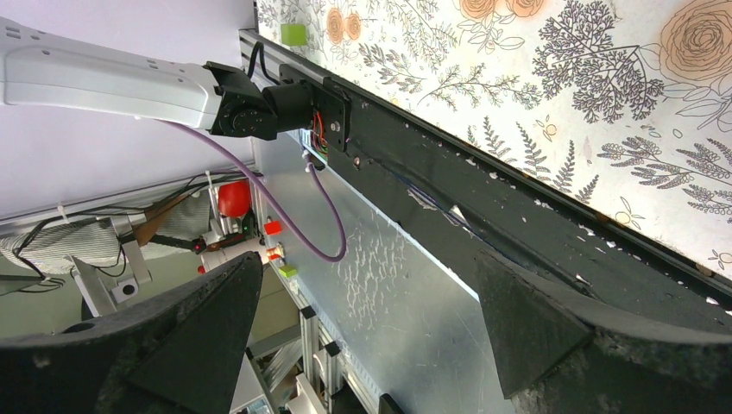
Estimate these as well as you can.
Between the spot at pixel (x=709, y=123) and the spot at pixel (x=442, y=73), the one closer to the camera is the spot at pixel (x=709, y=123).
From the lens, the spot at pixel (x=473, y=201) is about 33.3 cm away.
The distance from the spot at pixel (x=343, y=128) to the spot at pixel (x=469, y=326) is 27.6 cm.
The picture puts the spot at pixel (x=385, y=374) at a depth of 59.6 cm.
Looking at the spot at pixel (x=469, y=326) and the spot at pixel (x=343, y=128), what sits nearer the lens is the spot at pixel (x=469, y=326).
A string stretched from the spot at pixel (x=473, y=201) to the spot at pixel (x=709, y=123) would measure 17.0 cm.
